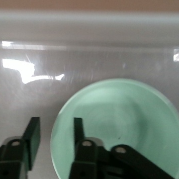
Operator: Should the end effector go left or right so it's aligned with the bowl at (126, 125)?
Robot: right
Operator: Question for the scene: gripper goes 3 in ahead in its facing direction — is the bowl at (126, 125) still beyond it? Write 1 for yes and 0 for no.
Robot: 0
